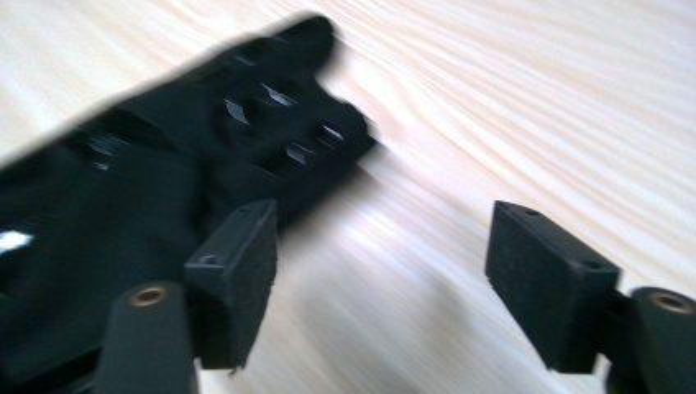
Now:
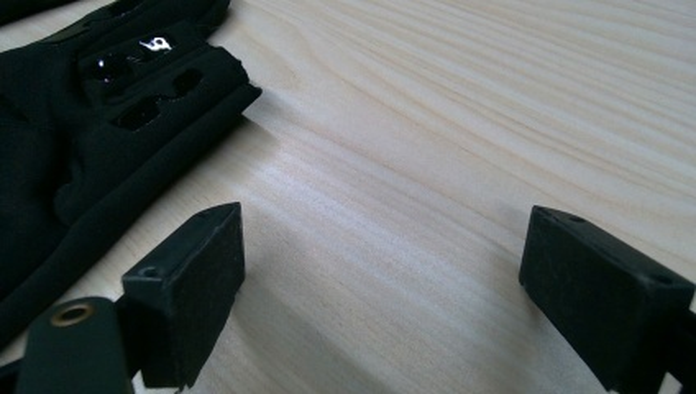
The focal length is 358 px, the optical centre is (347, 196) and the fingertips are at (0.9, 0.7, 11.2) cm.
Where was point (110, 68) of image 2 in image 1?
[247, 111]
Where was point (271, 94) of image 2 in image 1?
[382, 145]
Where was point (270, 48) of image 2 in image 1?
[374, 96]
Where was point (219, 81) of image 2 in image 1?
[345, 133]
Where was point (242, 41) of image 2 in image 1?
[350, 87]
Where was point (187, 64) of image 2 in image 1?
[318, 115]
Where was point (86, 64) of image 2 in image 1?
[227, 106]
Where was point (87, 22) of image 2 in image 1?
[226, 65]
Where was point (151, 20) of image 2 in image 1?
[280, 66]
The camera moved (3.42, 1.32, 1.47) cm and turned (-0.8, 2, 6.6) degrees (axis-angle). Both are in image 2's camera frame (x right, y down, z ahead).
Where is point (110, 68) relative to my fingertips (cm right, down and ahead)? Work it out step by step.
Same point in image 1: (247, 111)
Lens distortion: small
With the camera's turn undone = (247, 111) rotated by (0.8, -2, -6.6) degrees = (223, 118)
Shift in x = 223 - 110 = 113 px
Pixels from centre = 223 - 347 = -124 px
Depth = (focal length * move right - pixels from centre * move ahead) / shift = (358 * 3.42 - (-124) * 1.47) / 113 = (1224.36 - (-182.28)) / 113 = 1406.64 / 113 = 12.4 cm
Right of the camera = (x - centre x) * depth / focal length = (110 - 347) * 12.4 / 358 = -8.2 cm
Down from the camera = (y - centre y) * depth / focal length = (68 - 196) * 12.4 / 358 = -4.4 cm
Offset = (right, down, depth) - fingertips = (-8.2, -4.4, 12.4) - (0.9, 0.7, 11.2) = (-9.1, -5.1, 1.2) cm
Between the fingers? no
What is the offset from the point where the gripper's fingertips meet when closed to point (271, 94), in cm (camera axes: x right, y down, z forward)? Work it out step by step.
Same point in image 1: (382, 145)
Lens distortion: small
With the camera's turn undone = (382, 145) rotated by (0.8, -2, -6.6) degrees = (363, 137)
Shift in x = 363 - 271 = 92 px
Pixels from centre = 363 - 347 = 16 px
Depth = (focal length * move right - pixels from centre * move ahead) / shift = (358 * 3.42 - 16 * 1.47) / 92 = (1224.36 - 23.52) / 92 = 1200.84 / 92 = 13.1 cm
Right of the camera = (x - centre x) * depth / focal length = (271 - 347) * 13.1 / 358 = -2.8 cm
Down from the camera = (y - centre y) * depth / focal length = (94 - 196) * 13.1 / 358 = -3.7 cm
Offset = (right, down, depth) - fingertips = (-2.8, -3.7, 13.1) - (0.9, 0.7, 11.2) = (-3.7, -4.4, 1.9) cm
Between the fingers? no
